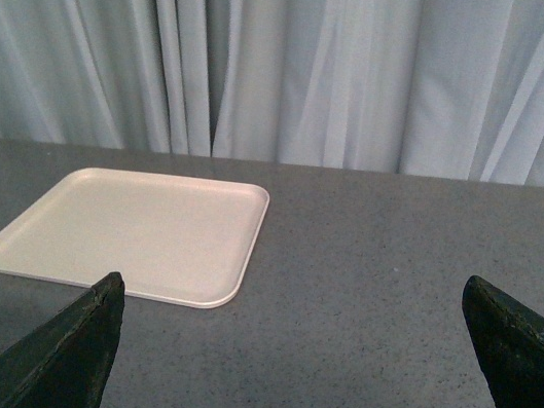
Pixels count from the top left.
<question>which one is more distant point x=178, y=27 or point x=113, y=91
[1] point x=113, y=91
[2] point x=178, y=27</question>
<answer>[1] point x=113, y=91</answer>
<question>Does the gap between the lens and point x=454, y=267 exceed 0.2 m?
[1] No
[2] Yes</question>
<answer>[2] Yes</answer>
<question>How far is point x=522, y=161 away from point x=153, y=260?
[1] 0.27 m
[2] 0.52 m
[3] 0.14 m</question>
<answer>[2] 0.52 m</answer>
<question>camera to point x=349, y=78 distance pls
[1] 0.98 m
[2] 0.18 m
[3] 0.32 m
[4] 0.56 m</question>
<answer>[4] 0.56 m</answer>
